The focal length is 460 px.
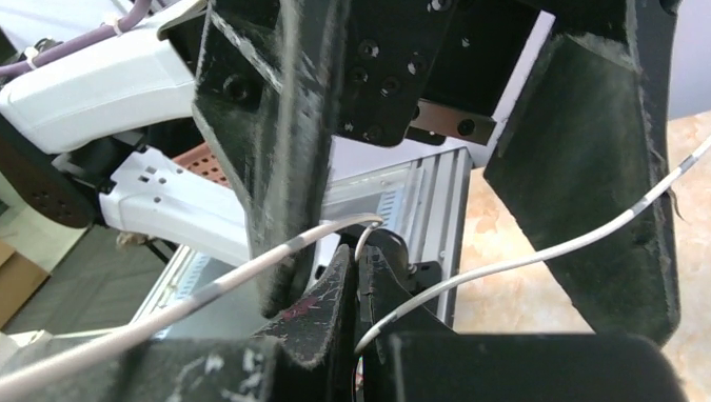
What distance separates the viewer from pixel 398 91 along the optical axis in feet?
0.427

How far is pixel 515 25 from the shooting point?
13.6 centimetres

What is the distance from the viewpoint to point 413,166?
27.49 inches

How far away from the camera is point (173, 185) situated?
38.8 centimetres

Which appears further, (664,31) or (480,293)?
(480,293)

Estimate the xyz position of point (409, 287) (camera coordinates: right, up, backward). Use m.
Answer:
(0.060, -0.096, -0.505)

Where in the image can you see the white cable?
(601, 228)

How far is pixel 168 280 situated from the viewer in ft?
2.774

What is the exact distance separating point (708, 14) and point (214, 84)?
561 millimetres

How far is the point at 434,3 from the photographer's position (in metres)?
0.120

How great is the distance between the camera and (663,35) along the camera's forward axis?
9.4 cm

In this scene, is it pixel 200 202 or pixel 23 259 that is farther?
pixel 23 259

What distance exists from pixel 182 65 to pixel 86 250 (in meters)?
3.822

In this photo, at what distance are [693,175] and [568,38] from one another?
43.7 cm

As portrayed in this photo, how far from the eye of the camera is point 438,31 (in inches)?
4.86

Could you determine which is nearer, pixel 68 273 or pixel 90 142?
pixel 90 142

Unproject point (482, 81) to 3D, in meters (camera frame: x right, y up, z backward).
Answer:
(0.041, 0.039, -0.145)
